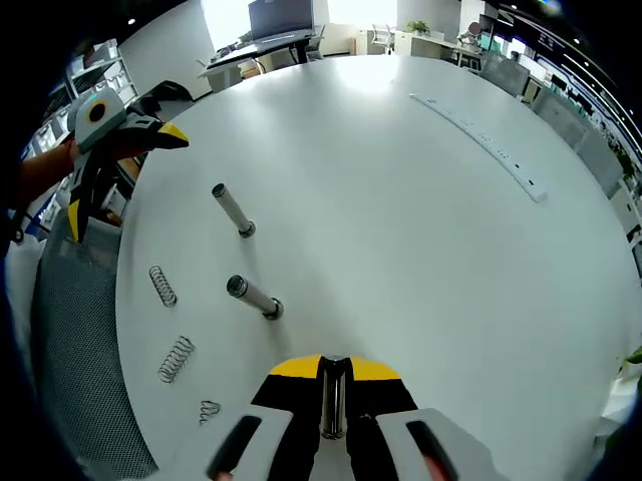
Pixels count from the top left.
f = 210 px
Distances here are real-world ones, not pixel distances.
Straight-line distance, the spot at pixel [228, 187] to the spot at pixel [314, 312]: 0.176 metres.
Straight-line distance, the spot at pixel [291, 216] to the spot at pixel [275, 121]: 0.204 metres.
Straight-line distance, the spot at pixel [258, 346] to the spot at pixel [236, 85]: 0.703 metres.
Of the spot at pixel [236, 85] and the spot at pixel [444, 362], the more remote from the camera is the spot at pixel [236, 85].
The spot at pixel [258, 346] is at a depth of 0.143 metres.
